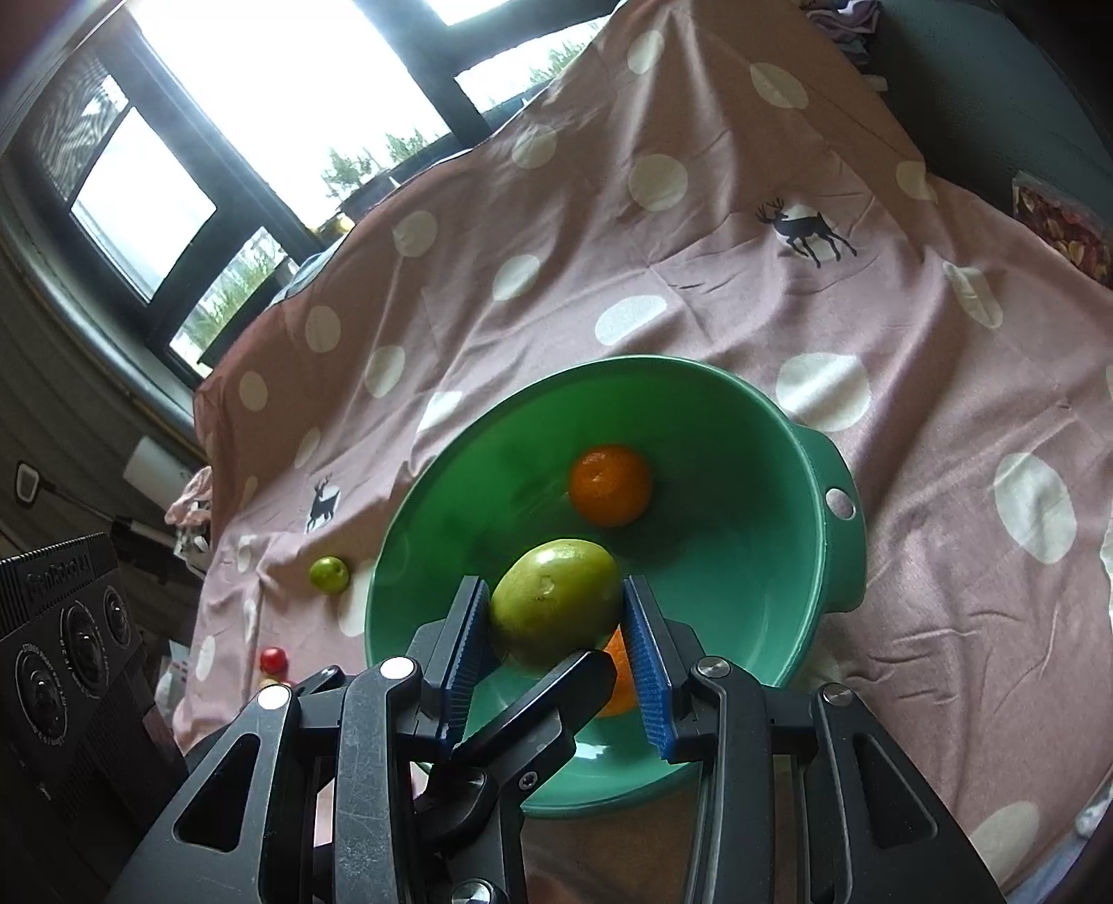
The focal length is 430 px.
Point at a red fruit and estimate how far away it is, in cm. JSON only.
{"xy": [272, 660], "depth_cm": 32.1}
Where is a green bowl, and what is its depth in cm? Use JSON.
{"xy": [743, 553], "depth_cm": 19.1}
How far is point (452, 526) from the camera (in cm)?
24.6
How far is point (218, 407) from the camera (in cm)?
59.2
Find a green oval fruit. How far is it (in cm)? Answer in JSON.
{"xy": [558, 601], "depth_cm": 10.3}
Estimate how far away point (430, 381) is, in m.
0.458
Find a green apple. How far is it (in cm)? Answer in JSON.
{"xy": [330, 576], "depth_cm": 33.5}
